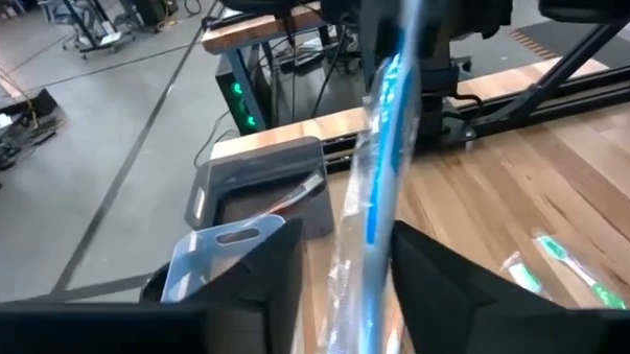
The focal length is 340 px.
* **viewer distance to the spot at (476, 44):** 9 feet.
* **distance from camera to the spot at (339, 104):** 8 feet.
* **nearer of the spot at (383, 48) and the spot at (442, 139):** The spot at (383, 48).
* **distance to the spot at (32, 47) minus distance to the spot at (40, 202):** 9 feet.
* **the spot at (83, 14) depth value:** 16 feet.
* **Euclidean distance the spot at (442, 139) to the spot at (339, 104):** 6 feet.
